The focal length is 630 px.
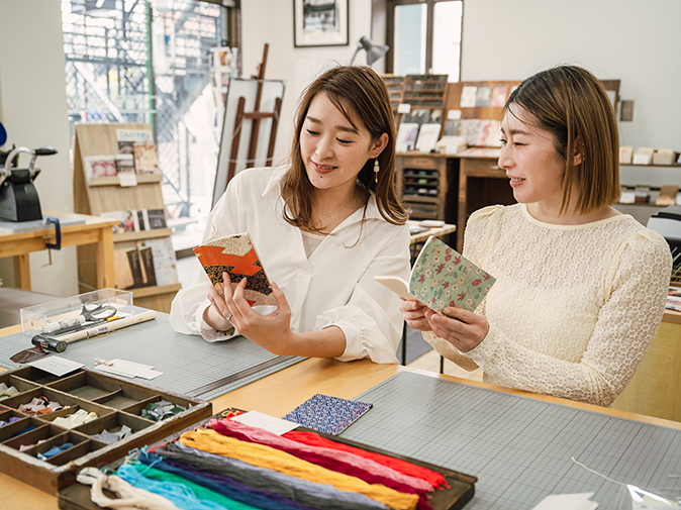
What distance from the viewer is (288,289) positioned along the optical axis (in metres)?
1.67

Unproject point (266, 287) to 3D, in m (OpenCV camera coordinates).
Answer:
(-0.15, 0.07, 1.28)

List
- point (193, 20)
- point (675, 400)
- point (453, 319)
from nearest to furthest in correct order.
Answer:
1. point (453, 319)
2. point (675, 400)
3. point (193, 20)

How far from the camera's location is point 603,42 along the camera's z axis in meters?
5.01

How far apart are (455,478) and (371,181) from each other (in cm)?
103

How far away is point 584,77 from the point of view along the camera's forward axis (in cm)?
137

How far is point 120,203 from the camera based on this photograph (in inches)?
158

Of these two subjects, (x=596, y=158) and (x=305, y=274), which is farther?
(x=305, y=274)

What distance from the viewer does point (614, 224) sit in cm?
143

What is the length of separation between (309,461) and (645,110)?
4.88m

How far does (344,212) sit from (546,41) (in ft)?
13.8

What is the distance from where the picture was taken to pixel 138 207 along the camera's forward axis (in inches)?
162

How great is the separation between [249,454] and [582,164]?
38.0 inches

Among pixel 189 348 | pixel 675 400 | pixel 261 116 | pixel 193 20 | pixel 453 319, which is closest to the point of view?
pixel 453 319

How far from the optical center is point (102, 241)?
3.39 metres

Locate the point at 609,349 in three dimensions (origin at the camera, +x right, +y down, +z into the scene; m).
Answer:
(0.56, 0.20, 1.31)

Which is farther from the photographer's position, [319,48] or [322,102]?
[319,48]

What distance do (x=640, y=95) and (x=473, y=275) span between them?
14.7 ft

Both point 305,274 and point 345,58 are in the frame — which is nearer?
point 305,274

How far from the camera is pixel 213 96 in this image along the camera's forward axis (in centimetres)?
600

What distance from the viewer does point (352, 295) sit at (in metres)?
1.64

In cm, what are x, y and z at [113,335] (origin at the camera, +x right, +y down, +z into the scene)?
(-58, 21, 162)

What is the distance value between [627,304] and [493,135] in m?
4.21
